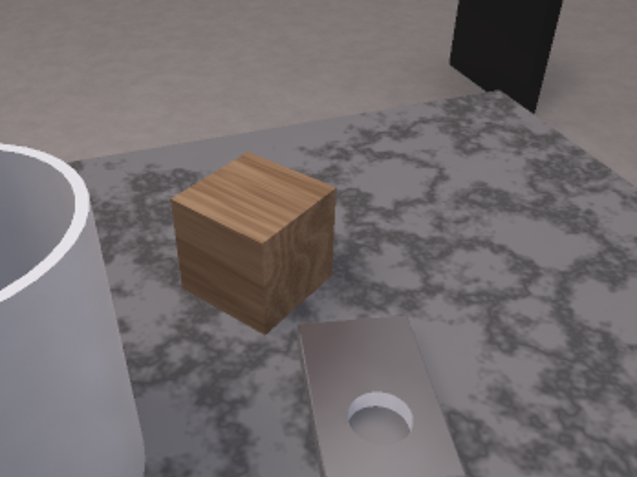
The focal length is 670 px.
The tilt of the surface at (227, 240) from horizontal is 89°.
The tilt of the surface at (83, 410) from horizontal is 90°.
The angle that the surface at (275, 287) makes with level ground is 90°.
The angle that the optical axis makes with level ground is 37°.
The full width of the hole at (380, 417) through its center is 20 mm.
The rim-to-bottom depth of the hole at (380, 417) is 7 mm.
